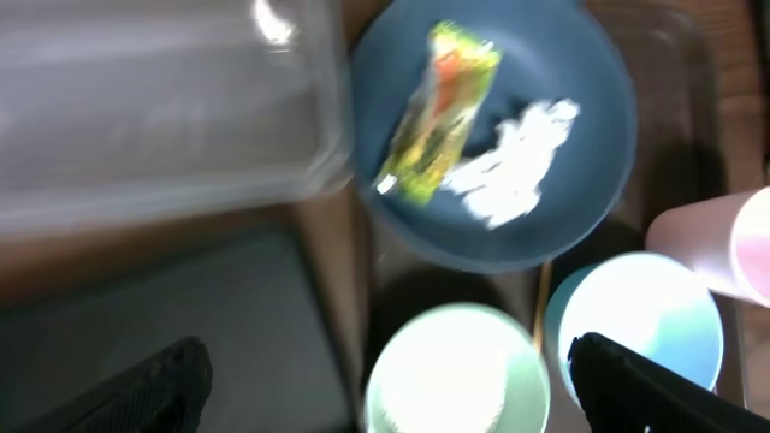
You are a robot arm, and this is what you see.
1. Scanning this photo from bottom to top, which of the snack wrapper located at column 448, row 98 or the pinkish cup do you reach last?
the snack wrapper
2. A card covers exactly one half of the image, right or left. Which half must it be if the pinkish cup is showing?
left
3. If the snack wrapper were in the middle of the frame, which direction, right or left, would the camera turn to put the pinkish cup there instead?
right
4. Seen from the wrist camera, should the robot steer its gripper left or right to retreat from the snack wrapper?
left
